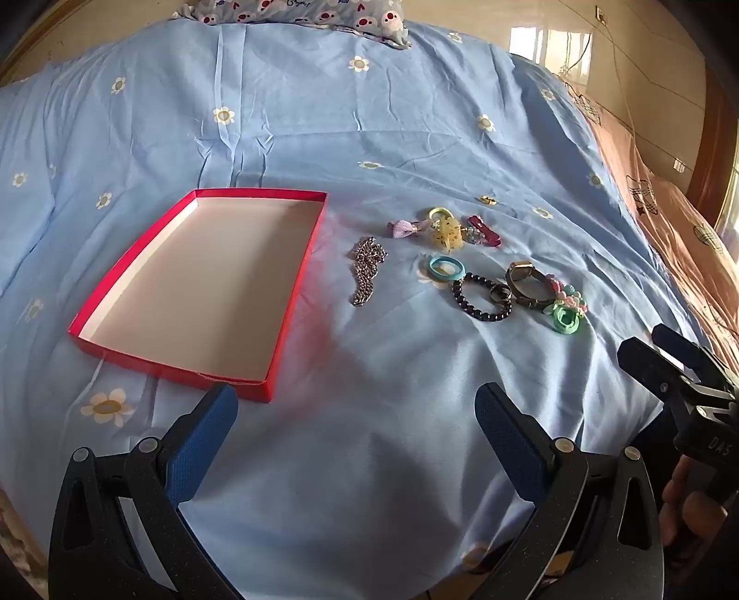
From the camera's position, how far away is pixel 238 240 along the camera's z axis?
0.314 metres

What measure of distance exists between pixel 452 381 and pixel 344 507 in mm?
107

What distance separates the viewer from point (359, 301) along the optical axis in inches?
9.84

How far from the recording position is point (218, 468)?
0.138 meters

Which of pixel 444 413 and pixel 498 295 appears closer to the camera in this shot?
pixel 444 413

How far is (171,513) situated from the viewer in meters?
0.040

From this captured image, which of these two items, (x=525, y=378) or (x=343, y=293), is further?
(x=343, y=293)

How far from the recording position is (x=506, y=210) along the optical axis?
1.298 ft

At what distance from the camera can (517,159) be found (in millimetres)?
538

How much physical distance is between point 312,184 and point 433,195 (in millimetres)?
185

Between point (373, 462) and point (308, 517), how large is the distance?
0.050m

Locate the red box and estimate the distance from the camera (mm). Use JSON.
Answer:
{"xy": [199, 286], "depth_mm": 256}

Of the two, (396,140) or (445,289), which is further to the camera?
(396,140)

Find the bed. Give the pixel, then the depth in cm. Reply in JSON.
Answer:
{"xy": [370, 116], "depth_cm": 52.3}

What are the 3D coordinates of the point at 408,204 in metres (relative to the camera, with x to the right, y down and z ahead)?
(0.073, -0.139, 0.379)

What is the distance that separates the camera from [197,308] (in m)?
0.235

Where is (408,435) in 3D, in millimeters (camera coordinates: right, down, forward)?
(31, 79, 155)

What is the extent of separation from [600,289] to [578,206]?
37.7 cm

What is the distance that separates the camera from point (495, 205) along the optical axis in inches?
15.99
